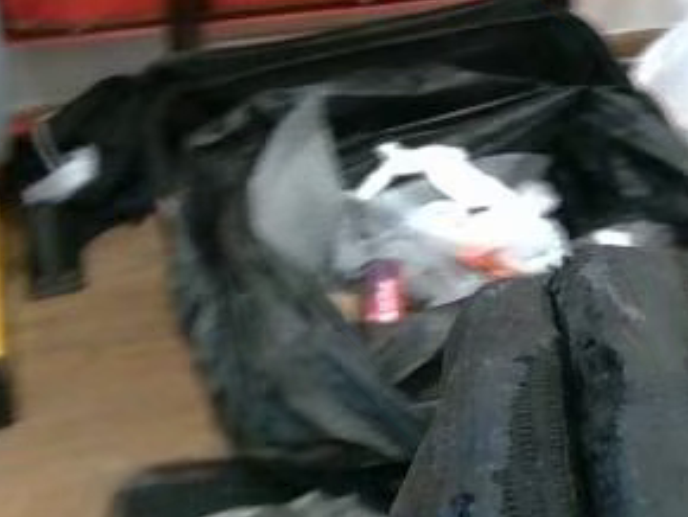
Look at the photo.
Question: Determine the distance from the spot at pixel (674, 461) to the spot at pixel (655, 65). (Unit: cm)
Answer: A straight line from the spot at pixel (674, 461) to the spot at pixel (655, 65) would be 124.1 centimeters long.

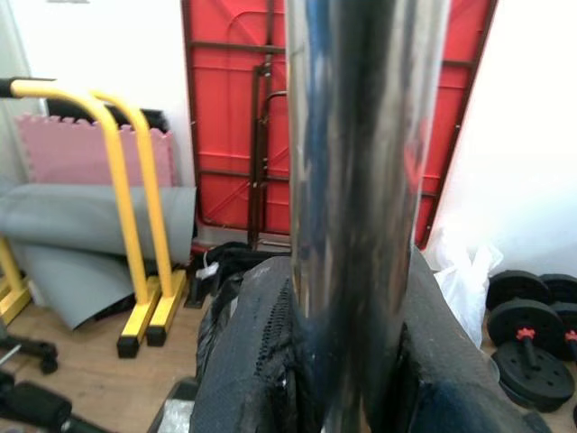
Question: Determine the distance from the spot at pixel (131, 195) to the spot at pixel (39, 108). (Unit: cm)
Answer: A straight line from the spot at pixel (131, 195) to the spot at pixel (39, 108) would be 55.4 centimeters long.

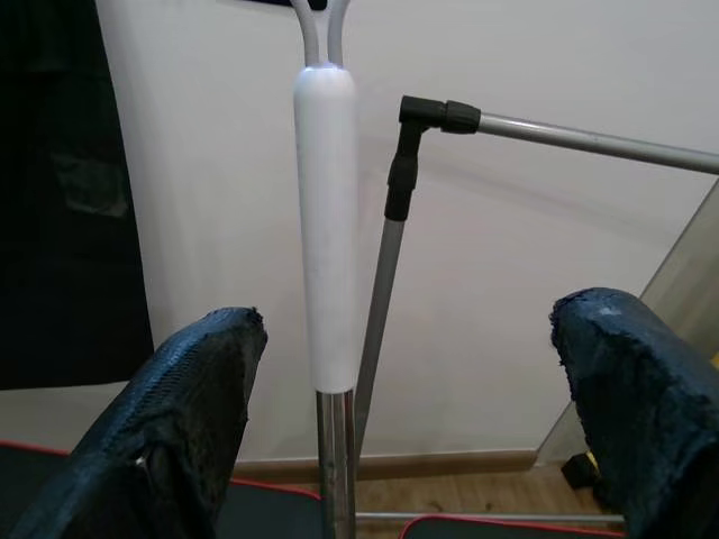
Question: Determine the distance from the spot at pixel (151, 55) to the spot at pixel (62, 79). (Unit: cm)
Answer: A straight line from the spot at pixel (151, 55) to the spot at pixel (62, 79) would be 7.7 centimeters long.

